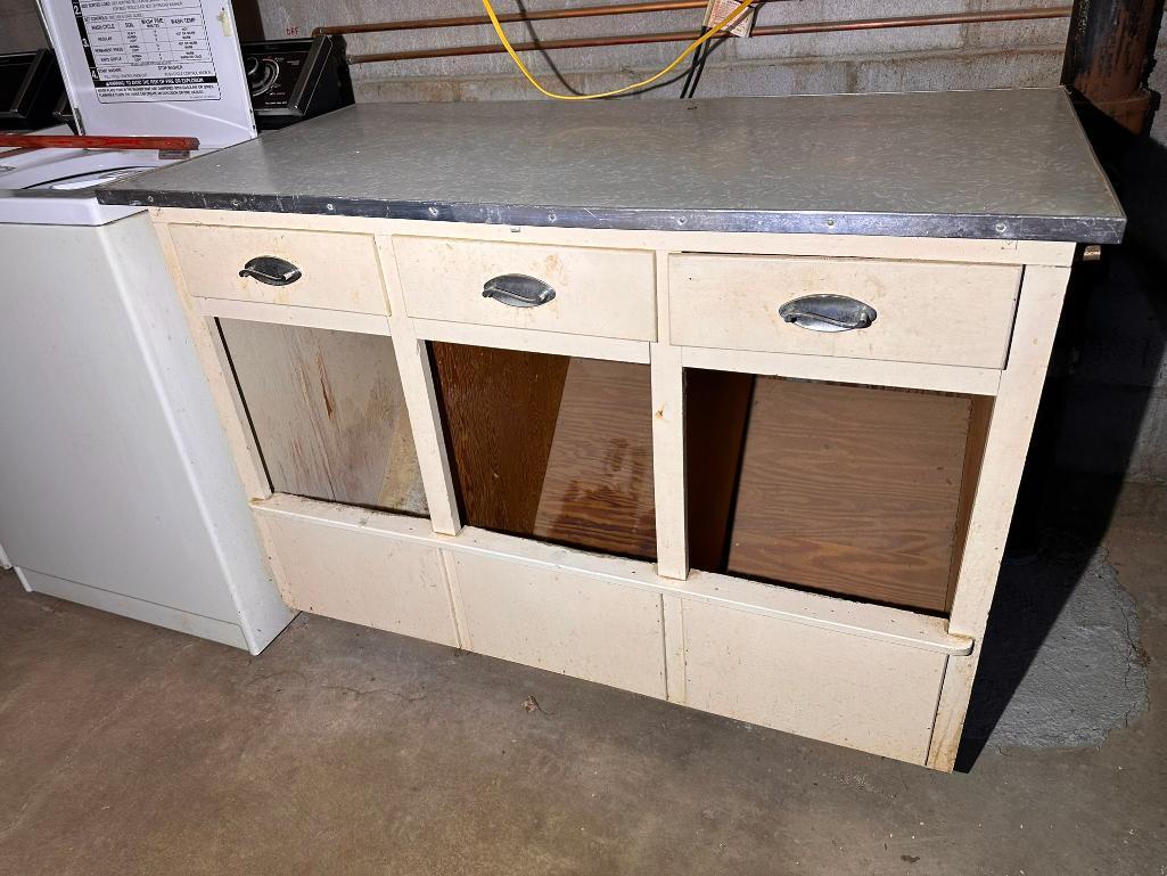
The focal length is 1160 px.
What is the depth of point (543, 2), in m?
2.337
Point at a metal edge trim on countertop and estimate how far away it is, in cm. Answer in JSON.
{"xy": [650, 219], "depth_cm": 157.1}
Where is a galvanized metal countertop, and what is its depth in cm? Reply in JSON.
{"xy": [680, 166], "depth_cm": 174.8}
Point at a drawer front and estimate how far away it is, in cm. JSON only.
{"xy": [889, 289], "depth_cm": 152.3}
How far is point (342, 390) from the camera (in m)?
2.351
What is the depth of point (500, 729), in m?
2.110
